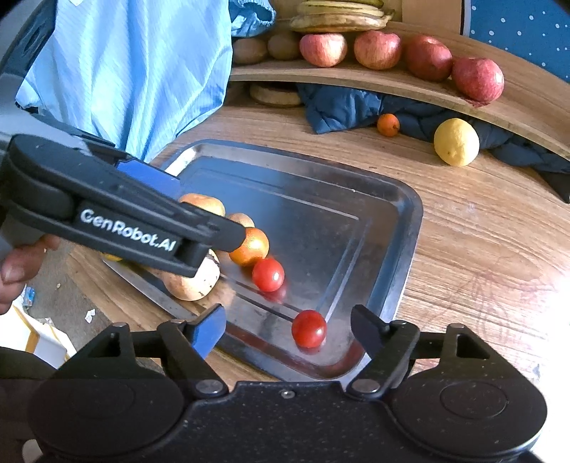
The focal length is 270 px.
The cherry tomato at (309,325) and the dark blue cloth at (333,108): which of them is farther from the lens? the dark blue cloth
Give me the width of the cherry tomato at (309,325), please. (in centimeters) 2.4 cm
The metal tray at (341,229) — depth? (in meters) 0.234 m
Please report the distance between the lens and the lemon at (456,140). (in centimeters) 22.7 cm
